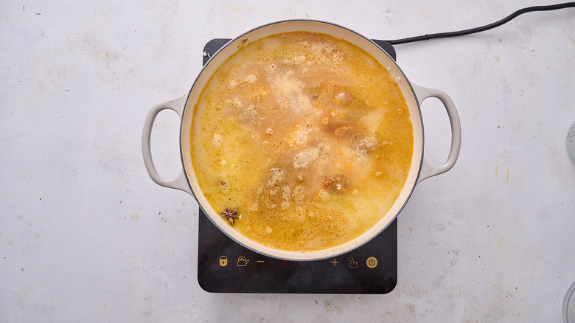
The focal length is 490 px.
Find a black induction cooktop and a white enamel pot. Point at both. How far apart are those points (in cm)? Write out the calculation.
Black induction cooktop: at (295, 275), depth ≈ 68.6 cm
White enamel pot: at (347, 35), depth ≈ 62.4 cm
Offset across the image ≈ 32.8 cm
Depth offset = 68.6 - 62.4 = 6.2 cm
Total distance = sqrt(offset across the image^2 + depth offset^2) = sqrt(32.8^2 + 6.2^2) = 33.4 cm
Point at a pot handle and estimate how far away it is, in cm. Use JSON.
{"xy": [147, 150], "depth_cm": 60.3}
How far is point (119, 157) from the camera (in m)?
0.747
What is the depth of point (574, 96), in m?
0.759
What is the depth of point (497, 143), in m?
0.749
